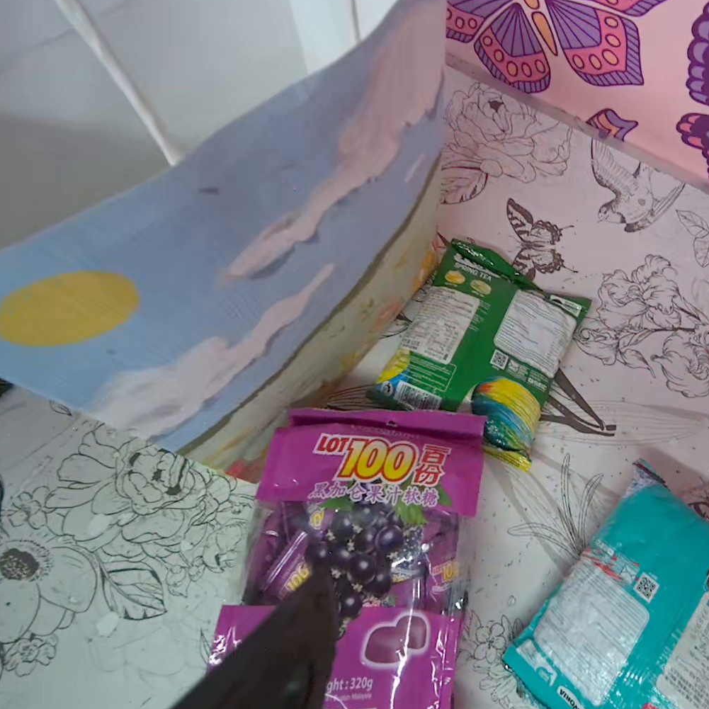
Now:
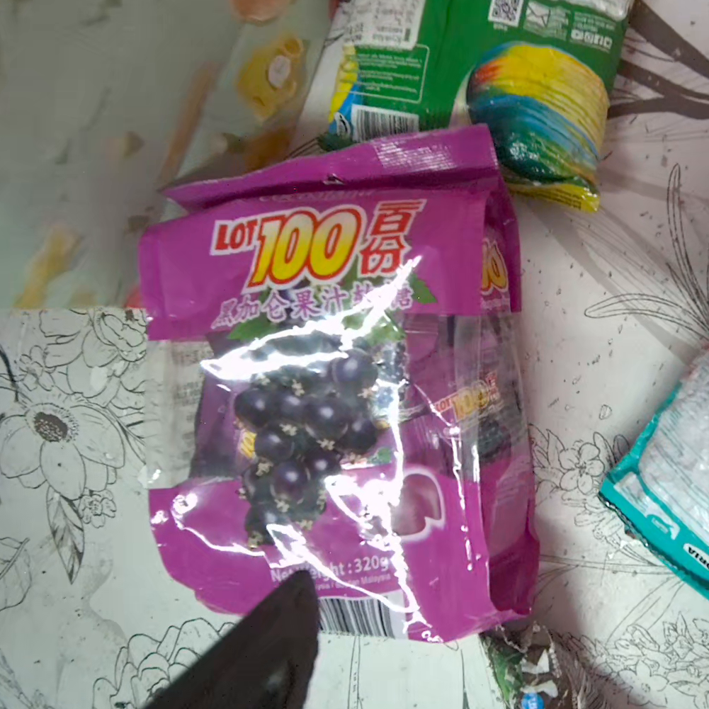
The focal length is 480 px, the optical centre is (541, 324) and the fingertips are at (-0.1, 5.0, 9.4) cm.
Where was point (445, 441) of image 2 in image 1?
[433, 594]
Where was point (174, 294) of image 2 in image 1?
[282, 472]
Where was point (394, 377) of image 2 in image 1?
[412, 547]
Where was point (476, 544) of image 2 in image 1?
[444, 665]
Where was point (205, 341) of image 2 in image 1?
[278, 507]
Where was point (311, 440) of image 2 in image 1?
[347, 583]
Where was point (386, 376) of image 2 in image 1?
[407, 546]
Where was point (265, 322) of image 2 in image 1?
[347, 500]
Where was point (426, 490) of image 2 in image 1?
[415, 627]
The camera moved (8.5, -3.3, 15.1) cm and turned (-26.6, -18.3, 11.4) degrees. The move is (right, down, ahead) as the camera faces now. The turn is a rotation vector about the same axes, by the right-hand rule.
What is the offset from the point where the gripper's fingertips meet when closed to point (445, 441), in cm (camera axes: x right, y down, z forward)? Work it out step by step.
In image 1: (433, 594)
Lens distortion: small
Without the rotation = (433, 594) rotated by (26.6, 18.3, -11.4) degrees = (621, 345)
Shift in x = 621 - 445 = 176 px
Pixels from centre = 621 - 541 = 80 px
Depth = (focal length · move right - pixels from centre · move ahead) / shift = (480 · 8.5 - 80 · 15.1) / 176 = (4080 - 1208) / 176 = 2872 / 176 = 16.3 cm
Right of the camera ≈ -3.3 cm
Down from the camera ≈ 3.7 cm
From the fingertips = (right, down, depth) - fingertips = (-3.3, 3.7, 16.3) - (-0.1, 5.0, 9.4) = (-3.2, -1.3, 6.9) cm
If I closed now, would that point be between the fingertips? no
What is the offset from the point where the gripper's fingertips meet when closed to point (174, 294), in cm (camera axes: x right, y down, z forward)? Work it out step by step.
In image 1: (282, 472)
Lens distortion: small
Without the rotation = (282, 472) rotated by (26.6, 18.3, -11.4) degrees = (472, 268)
Shift in x = 472 - 174 = 298 px
Pixels from centre = 472 - 541 = -69 px
Depth = (focal length · move right - pixels from centre · move ahead) / shift = (480 · 8.5 - (-69) · 15.1) / 298 = (4080 - (-1041.9)) / 298 = 5121.9 / 298 = 17.2 cm
Right of the camera = (x - centre x) · depth / focal length = (174 - 541) · 17.2 / 480 = -13.2 cm
Down from the camera = (y - centre y) · depth / focal length = (294 - 324) · 17.2 / 480 = -1.1 cm
From the fingertips = (right, down, depth) - fingertips = (-13.2, -1.1, 17.2) - (-0.1, 5.0, 9.4) = (-13.1, -6.1, 7.8) cm
If I closed now, would that point be between the fingertips? no
